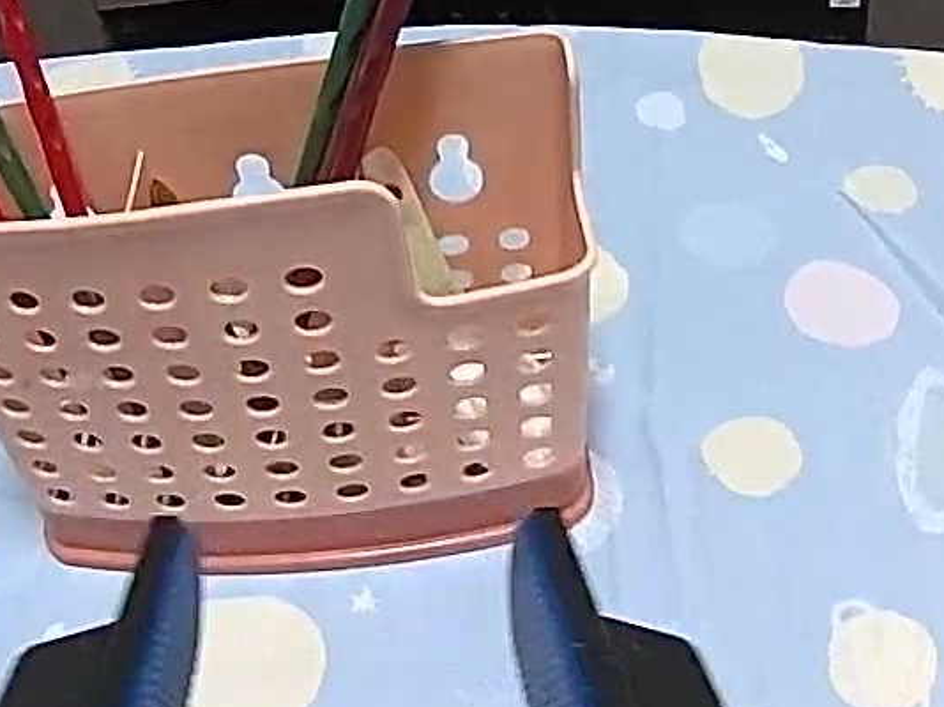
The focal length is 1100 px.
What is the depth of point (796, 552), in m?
0.32
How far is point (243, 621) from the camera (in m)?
0.33
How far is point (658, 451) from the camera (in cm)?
35.7
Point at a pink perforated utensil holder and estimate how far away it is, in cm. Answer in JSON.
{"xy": [253, 372], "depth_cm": 29.4}
